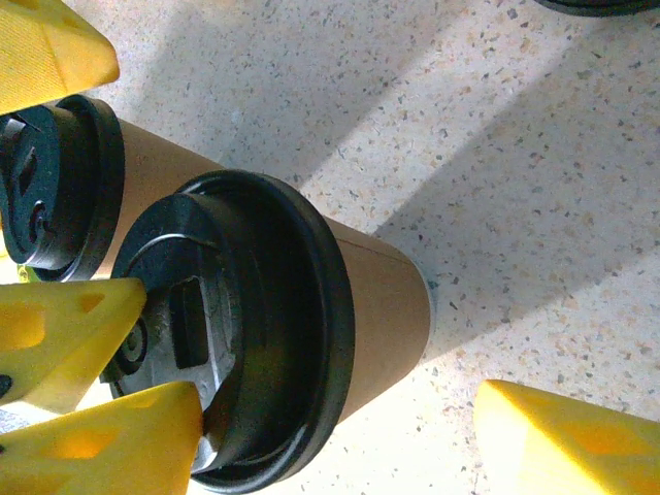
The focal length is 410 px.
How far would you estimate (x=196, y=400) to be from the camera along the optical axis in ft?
0.295

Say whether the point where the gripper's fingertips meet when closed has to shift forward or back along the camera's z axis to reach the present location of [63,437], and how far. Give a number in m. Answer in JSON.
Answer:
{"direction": "back", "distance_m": 0.024}

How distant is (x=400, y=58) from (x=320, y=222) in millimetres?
128

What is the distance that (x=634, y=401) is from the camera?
127mm

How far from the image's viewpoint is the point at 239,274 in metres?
0.084

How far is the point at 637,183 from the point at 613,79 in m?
0.037

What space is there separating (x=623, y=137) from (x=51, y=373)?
0.580 feet

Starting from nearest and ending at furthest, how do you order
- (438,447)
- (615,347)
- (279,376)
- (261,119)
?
(279,376)
(615,347)
(438,447)
(261,119)

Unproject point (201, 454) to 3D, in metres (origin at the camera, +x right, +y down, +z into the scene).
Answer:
(-0.030, 0.046, 0.091)

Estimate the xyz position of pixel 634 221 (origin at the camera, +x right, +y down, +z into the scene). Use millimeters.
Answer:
(99, -10, 131)

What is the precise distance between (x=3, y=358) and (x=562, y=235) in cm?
16.4

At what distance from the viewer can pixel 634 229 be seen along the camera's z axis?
0.131 metres

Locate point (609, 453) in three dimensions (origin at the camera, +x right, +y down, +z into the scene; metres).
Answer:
(0.043, 0.031, 0.062)

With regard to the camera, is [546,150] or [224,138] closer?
[546,150]

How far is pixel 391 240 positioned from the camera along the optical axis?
0.604 ft

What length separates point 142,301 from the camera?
10.6 cm

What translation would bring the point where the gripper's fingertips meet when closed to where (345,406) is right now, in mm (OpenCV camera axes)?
(2, 6, 13)

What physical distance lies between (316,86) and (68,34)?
0.118m

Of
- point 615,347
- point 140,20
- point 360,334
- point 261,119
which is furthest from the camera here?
point 140,20

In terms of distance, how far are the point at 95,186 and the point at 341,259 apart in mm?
120

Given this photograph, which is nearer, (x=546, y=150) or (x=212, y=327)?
(x=212, y=327)

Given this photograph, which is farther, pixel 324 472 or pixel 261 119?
pixel 261 119

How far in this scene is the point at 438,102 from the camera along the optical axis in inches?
6.91

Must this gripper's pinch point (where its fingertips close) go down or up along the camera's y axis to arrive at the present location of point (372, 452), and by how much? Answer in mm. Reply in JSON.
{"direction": "down", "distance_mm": 55}

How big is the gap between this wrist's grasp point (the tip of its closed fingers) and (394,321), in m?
0.044

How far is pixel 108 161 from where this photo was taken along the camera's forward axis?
0.531 ft

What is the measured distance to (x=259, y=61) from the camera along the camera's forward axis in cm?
24.8
